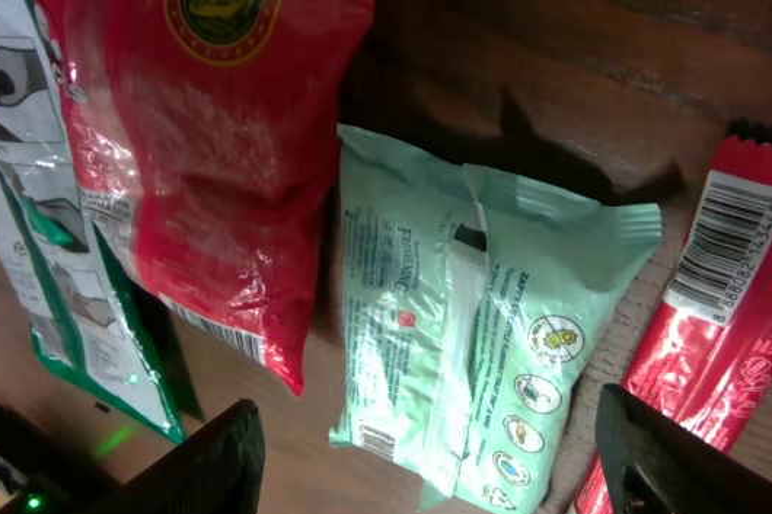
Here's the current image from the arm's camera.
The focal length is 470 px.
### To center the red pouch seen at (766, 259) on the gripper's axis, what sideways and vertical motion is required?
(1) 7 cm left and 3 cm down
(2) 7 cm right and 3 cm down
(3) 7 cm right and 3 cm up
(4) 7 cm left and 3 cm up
3

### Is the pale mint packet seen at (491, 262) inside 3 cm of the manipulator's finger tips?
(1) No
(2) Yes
1

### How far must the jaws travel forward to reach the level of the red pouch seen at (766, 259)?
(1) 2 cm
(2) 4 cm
1

